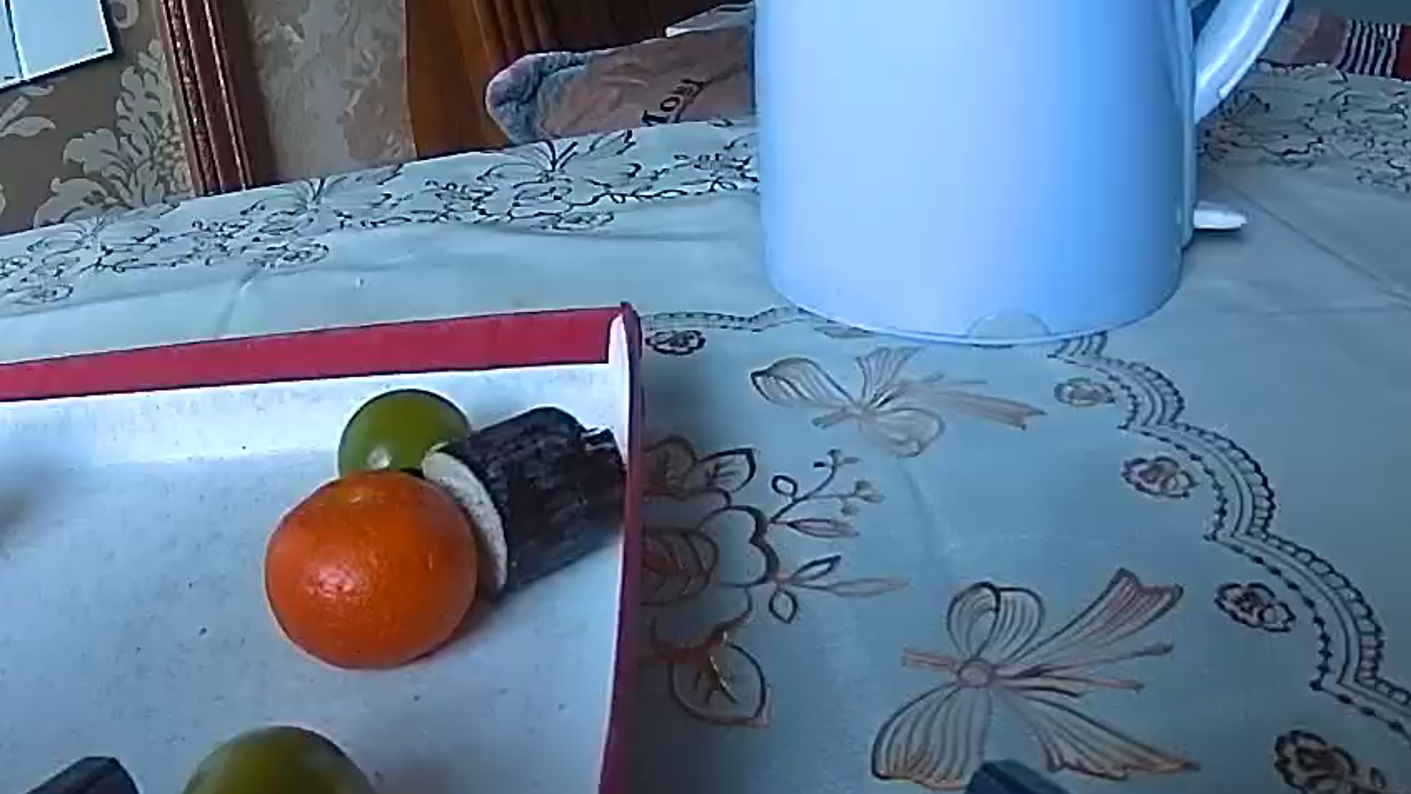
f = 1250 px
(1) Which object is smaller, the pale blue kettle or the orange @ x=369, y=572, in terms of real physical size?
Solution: orange
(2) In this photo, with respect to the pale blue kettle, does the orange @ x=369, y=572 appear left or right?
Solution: left
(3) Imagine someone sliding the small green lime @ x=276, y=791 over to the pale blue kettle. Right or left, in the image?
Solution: right
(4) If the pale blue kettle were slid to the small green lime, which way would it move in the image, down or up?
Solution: down
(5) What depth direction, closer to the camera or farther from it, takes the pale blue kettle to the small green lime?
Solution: closer
